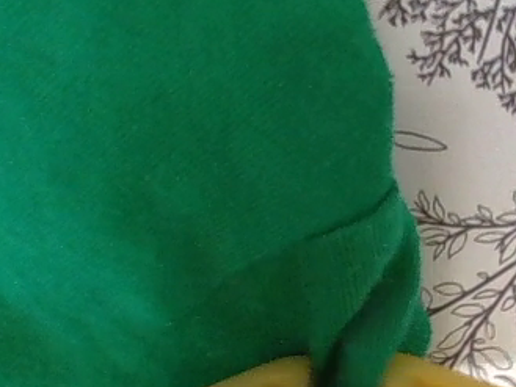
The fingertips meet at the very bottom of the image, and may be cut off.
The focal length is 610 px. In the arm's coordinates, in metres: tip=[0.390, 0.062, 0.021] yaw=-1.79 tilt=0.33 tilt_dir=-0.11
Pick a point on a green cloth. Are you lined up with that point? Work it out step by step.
Green cloth: at (115, 196)
Going straight down, the gripper lands at: (344, 383)
Error right in the image ~ -0.032 m
Error up in the image ~ 0.030 m
Image right, in the arm's axes = (cos(yaw), sin(yaw)) = (cos(-1.79), sin(-1.79)) = (-0.217, -0.976)
Image up, in the arm's axes = (-sin(yaw), cos(yaw)) = (0.976, -0.217)
Move = error right * image right + error up * image up = -0.032 * (-0.217, -0.976) + 0.030 * (0.976, -0.217) = (0.036, 0.025) m
Target = tip + move = (0.390, 0.062) + (0.036, 0.025) = (0.426, 0.087) m
Distance to move = sqrt(0.036**2 + 0.025**2) = 0.044 m
Lined up (within 0.02 m)? 0.044 >= 0.02, so no
